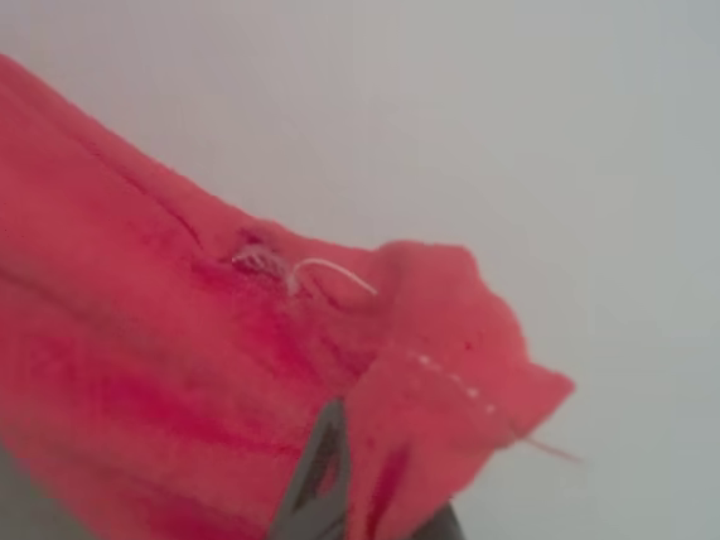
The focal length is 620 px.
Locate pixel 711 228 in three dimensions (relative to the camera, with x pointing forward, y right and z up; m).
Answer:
(0.256, 0.143, 0.017)

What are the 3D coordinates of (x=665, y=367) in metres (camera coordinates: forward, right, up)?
(0.295, 0.144, -0.047)

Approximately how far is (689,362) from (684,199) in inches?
3.24

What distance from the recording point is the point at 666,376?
29.8 cm

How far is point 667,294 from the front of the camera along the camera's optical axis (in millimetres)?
274

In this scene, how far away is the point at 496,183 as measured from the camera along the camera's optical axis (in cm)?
27.3

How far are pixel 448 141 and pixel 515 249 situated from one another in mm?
57

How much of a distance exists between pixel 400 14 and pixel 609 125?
9.4 cm

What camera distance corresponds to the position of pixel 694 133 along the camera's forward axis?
0.796ft

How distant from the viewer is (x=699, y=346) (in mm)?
282

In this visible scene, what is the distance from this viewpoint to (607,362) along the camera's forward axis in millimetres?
304

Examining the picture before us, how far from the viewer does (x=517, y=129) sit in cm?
26.0

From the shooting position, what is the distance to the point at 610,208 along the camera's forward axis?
26.5 cm

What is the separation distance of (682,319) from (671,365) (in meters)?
0.028

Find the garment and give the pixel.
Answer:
(76, 332)
